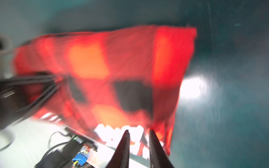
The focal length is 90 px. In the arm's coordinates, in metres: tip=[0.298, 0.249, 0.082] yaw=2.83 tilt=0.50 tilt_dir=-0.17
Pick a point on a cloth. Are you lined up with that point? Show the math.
Cloth: pixel (109, 65)
Where the gripper would land: (154, 99)
Offset right in the picture ≈ -0.044 m
Offset up in the picture ≈ 0.053 m
Picture right, in the arm's axes = (cos(yaw), sin(yaw)) = (cos(2.83), sin(2.83)) = (-0.952, 0.307)
Picture up, in the arm's axes = (-sin(yaw), cos(yaw)) = (-0.307, -0.952)
Move = offset right × picture right + offset up × picture up = -0.044 × (-0.952, 0.307) + 0.053 × (-0.307, -0.952) = (0.026, -0.064) m
Goal = tip + move = (0.298, 0.249) + (0.026, -0.064) = (0.324, 0.185) m
Length of the move = √(0.026² + (-0.064)²) = 0.069 m
Lined up (within 0.02 m)? 0.069 ≥ 0.02, so no
